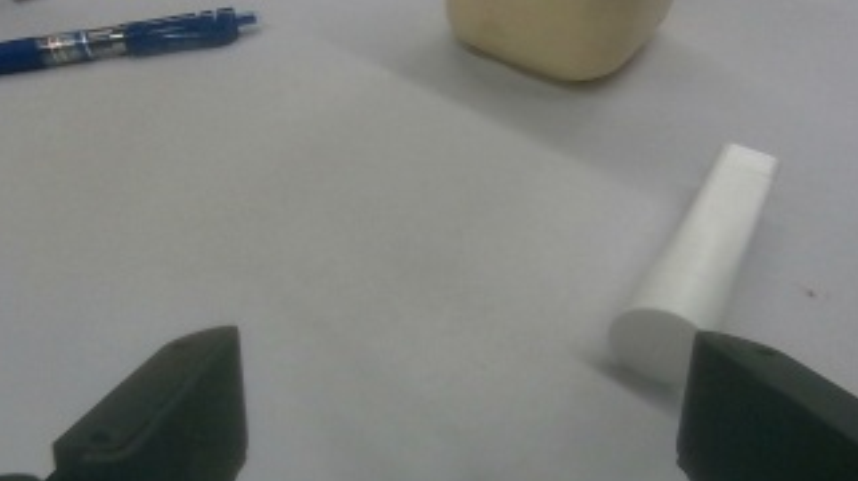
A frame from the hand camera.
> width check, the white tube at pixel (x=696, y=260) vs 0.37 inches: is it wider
yes
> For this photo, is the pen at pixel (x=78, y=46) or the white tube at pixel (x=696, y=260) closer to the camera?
the white tube
